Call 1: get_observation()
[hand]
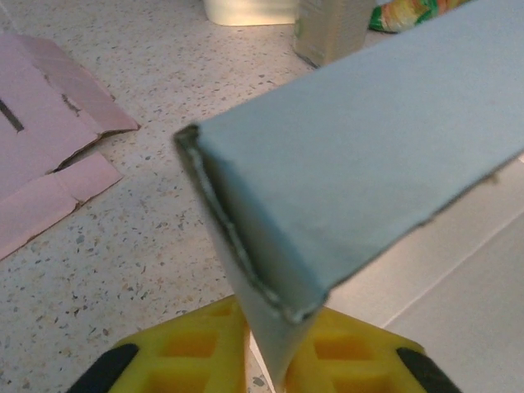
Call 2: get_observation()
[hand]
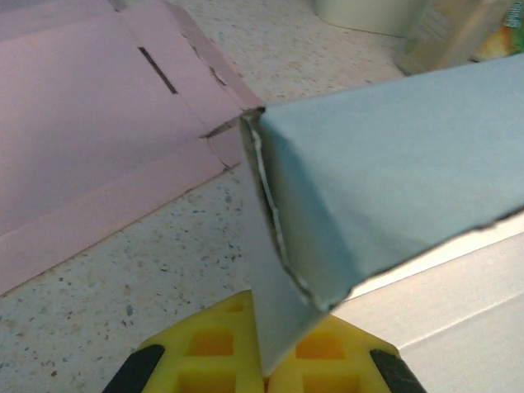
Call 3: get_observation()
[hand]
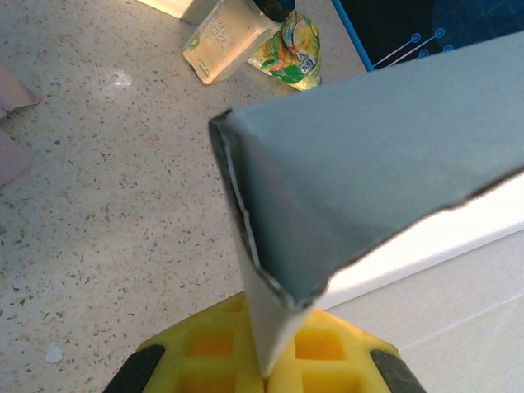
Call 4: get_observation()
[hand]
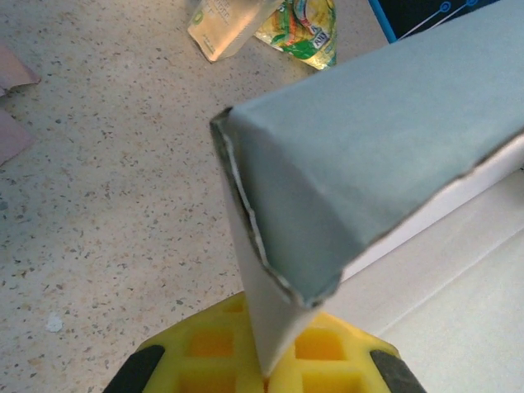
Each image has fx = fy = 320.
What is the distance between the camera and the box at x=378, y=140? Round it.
5 cm
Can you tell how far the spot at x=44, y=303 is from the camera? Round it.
17 cm
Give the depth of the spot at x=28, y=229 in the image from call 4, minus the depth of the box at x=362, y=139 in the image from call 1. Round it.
13 cm
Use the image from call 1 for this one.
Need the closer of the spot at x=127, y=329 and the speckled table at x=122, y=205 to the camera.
the spot at x=127, y=329
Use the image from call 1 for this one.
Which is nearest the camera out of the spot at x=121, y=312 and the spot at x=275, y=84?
the spot at x=121, y=312
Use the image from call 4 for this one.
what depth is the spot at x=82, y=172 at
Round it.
21 cm
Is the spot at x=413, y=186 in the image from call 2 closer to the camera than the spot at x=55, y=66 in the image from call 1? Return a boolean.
true
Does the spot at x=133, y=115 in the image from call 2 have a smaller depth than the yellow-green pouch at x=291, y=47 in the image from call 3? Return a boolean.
true
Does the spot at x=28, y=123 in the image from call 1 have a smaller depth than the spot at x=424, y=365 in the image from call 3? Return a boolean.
false
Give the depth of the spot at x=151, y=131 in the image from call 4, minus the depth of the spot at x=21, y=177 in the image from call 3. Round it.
6 cm
